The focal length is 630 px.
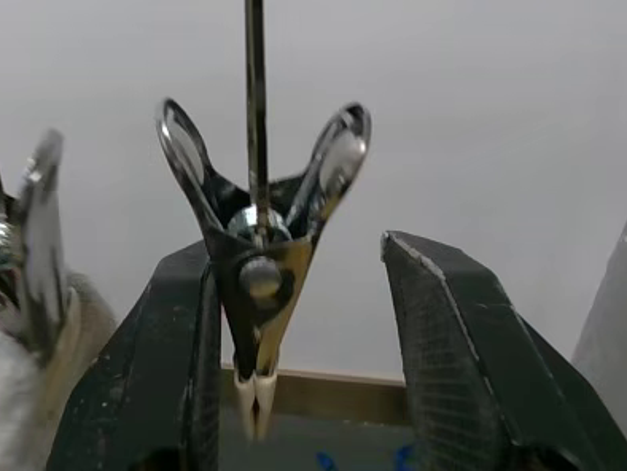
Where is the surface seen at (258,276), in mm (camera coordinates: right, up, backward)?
(-9, -6, -99)

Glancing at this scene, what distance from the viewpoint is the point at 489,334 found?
0.07m

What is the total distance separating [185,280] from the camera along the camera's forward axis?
0.272ft

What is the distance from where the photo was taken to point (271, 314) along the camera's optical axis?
107mm

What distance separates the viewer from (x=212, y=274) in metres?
0.09

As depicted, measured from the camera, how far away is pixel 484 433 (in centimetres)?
6.9

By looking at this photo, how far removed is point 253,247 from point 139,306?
21 millimetres

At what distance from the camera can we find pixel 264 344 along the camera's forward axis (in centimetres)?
11.2

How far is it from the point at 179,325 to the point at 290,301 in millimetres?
38

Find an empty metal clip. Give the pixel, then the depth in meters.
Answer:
(258, 263), 0.098 meters

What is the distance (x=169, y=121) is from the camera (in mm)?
101

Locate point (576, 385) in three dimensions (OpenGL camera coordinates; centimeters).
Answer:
(2.8, -1.6, -7.2)

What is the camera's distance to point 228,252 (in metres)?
0.10
